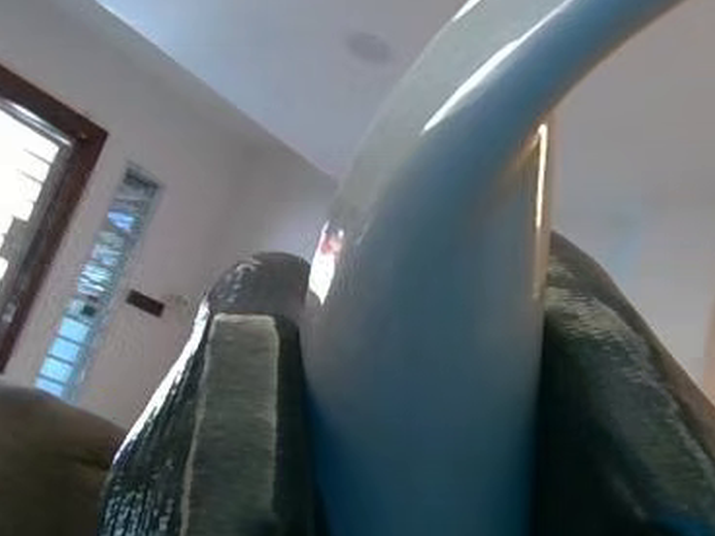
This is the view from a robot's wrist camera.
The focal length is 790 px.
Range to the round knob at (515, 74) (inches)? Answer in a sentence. I don't see the round knob anywhere in the frame.
distance from camera to the handle at (463, 383) (inches)? Tell me briefly. About 2.6 inches.
